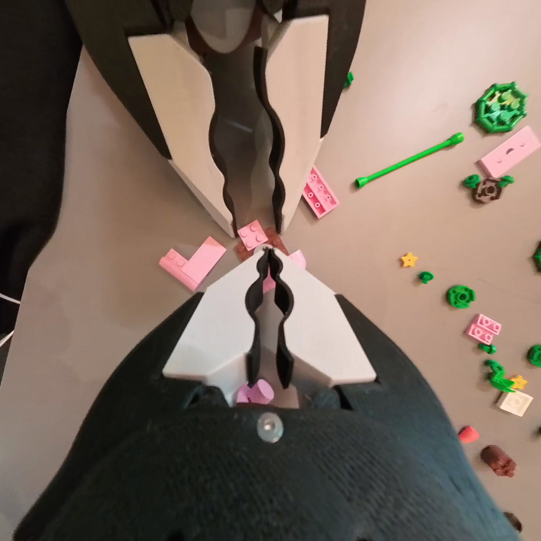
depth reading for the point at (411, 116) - 148 millimeters
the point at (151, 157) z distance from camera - 162 millimeters
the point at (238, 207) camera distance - 162 millimeters
